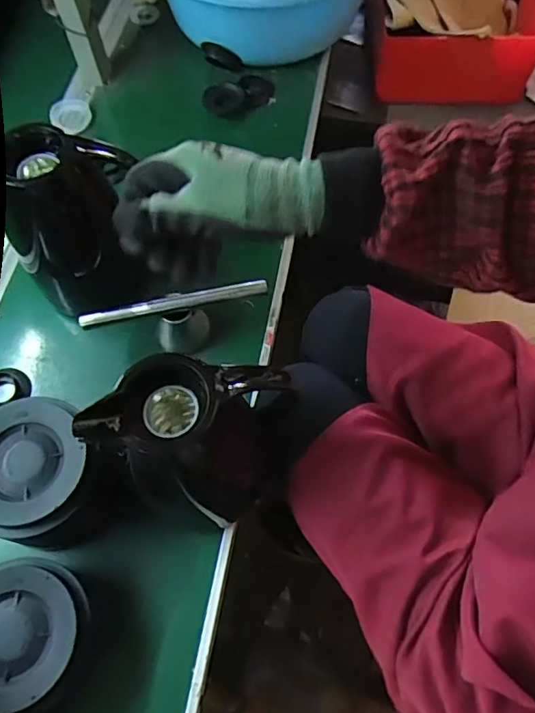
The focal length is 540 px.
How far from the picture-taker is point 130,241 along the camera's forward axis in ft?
1.23

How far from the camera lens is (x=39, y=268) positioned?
0.56 meters

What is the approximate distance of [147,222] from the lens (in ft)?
1.20

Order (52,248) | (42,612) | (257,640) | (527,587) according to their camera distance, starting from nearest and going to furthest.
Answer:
(527,587) < (42,612) < (52,248) < (257,640)

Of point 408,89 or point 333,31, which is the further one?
point 408,89

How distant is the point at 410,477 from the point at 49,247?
1.378 ft

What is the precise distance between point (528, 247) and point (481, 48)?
817mm

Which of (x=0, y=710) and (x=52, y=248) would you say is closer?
(x=0, y=710)

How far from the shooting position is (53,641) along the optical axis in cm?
44.2

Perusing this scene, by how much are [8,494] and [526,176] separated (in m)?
0.46

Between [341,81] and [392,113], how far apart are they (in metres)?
0.11

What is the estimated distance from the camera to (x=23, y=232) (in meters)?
0.53

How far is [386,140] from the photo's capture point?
330mm

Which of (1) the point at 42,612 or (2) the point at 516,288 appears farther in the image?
(1) the point at 42,612

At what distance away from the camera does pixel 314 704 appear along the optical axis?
1180 mm

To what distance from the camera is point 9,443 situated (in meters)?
0.46

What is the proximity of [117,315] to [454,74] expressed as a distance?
2.919 ft

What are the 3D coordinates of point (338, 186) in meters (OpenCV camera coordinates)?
(0.142, -0.341, 1.078)

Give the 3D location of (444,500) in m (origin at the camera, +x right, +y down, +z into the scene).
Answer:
(0.172, 0.140, 0.522)

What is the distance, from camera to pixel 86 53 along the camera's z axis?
684 mm

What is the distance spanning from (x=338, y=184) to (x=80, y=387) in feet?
2.30

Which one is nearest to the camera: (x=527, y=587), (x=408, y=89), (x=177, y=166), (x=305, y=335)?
(x=177, y=166)

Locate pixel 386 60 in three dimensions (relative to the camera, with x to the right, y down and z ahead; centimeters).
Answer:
(21.9, -54.6, 99.3)
